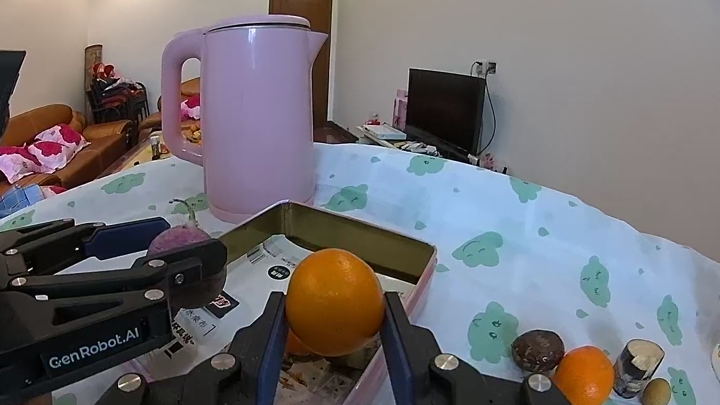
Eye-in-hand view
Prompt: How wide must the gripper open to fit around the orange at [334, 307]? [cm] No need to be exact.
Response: 3 cm

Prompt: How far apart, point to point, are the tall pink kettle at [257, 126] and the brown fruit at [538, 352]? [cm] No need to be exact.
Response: 32 cm

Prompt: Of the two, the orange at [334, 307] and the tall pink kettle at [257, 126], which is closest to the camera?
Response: The orange

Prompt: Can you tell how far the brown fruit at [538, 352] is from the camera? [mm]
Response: 167 mm

